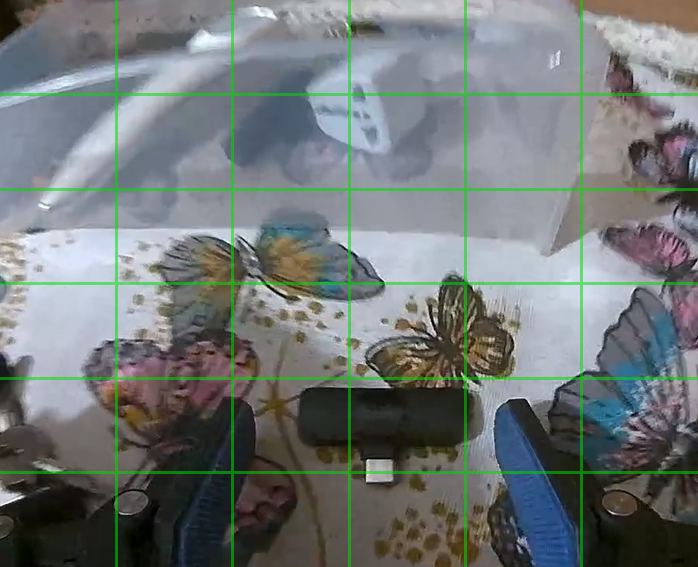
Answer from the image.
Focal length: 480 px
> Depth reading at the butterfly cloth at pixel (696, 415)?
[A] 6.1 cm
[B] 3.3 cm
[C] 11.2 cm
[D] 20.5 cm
[C]
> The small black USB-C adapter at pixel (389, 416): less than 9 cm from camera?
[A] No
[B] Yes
[A]
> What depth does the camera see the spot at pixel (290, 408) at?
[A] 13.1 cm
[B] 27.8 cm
[A]
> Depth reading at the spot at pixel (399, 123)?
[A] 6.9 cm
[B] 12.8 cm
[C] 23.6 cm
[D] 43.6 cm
[B]
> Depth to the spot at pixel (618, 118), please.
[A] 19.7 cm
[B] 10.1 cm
[A]
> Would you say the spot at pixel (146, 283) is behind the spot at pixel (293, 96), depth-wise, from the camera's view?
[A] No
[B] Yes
[B]
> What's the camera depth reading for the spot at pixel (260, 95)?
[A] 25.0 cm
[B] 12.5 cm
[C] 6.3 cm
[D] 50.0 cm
[B]
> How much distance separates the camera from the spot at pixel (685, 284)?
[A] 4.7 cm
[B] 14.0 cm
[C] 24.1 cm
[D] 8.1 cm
[B]
